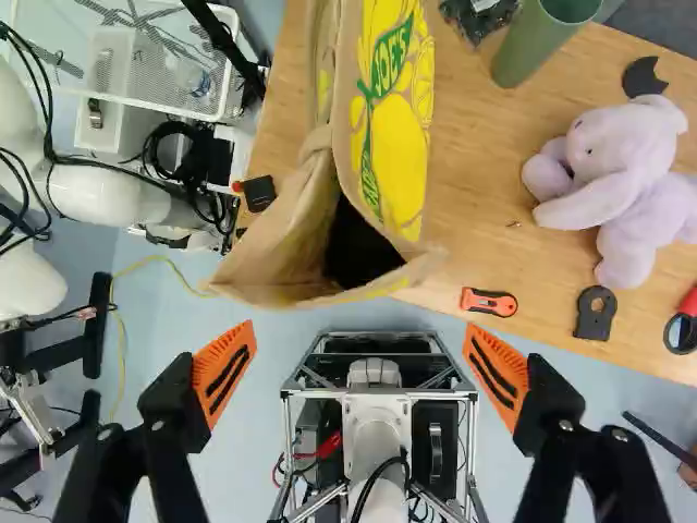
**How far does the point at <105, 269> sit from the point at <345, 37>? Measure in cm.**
about 176.7 centimetres

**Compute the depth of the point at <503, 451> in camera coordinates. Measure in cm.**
about 127.7 centimetres

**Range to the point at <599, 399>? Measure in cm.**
about 120.0 centimetres

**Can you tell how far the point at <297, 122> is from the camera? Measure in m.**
about 0.521 metres

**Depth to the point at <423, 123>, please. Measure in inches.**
about 17.1 inches

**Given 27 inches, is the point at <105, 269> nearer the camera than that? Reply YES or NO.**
NO

